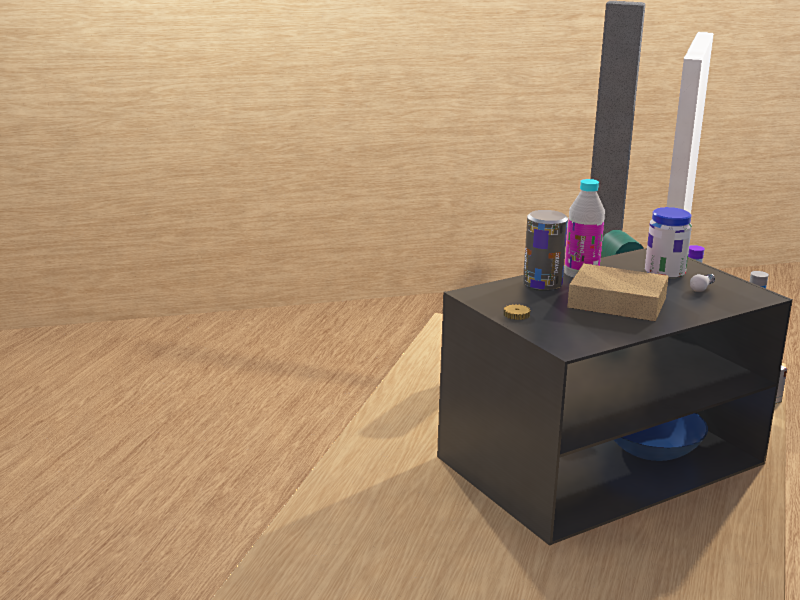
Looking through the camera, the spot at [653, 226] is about 1.86 meters away.
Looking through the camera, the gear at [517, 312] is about 1.71 meters away.
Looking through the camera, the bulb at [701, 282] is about 1.81 meters away.
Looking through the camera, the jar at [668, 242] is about 1.85 meters away.
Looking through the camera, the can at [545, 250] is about 1.79 meters away.
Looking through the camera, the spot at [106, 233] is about 4.07 meters away.
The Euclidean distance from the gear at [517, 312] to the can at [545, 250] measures 0.14 meters.
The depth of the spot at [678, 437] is 1.97 meters.
